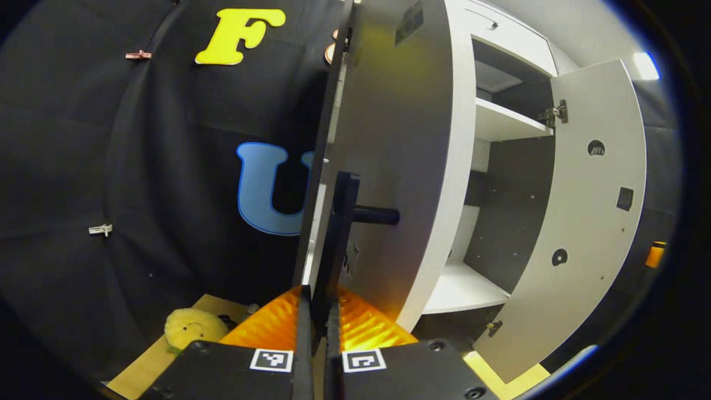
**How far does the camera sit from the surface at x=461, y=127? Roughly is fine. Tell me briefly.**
Depth: 3 inches.

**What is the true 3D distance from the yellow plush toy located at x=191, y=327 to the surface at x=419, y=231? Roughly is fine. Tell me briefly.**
That's roughly 12 inches.

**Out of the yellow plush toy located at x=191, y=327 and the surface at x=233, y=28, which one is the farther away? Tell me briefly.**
My answer is the surface at x=233, y=28.

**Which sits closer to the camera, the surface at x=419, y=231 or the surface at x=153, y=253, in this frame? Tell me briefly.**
The nearer one is the surface at x=419, y=231.

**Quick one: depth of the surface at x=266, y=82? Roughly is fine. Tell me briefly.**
Somewhere near 14 inches.

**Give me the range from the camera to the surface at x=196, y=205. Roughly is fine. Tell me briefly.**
I'd estimate 15 inches.

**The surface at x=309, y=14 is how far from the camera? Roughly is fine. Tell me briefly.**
Around 13 inches.

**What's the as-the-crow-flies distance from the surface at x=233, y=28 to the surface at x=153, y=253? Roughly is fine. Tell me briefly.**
22 inches or so.

